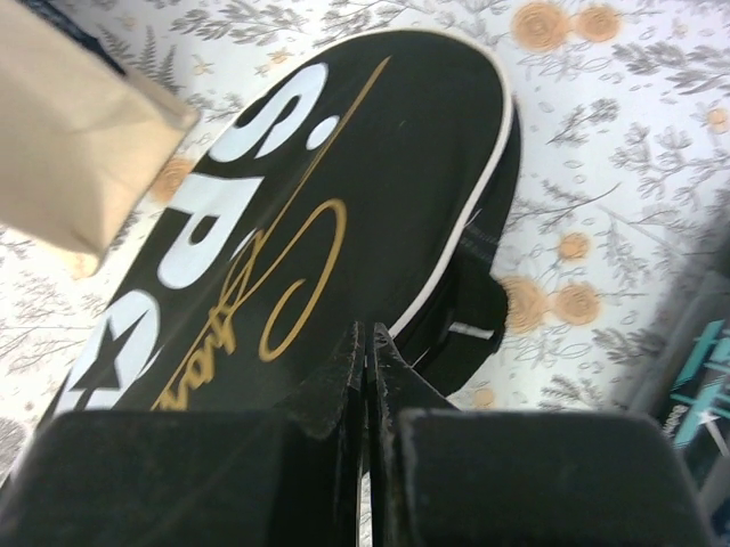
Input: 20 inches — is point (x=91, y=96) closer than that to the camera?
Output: Yes.
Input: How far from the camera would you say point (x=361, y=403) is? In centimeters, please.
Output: 8.6
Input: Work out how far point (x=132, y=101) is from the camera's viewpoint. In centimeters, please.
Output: 28.3
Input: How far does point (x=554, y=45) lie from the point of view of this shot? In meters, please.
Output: 0.319
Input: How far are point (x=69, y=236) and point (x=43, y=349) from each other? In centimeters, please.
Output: 9.5
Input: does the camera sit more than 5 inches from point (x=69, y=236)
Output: Yes.
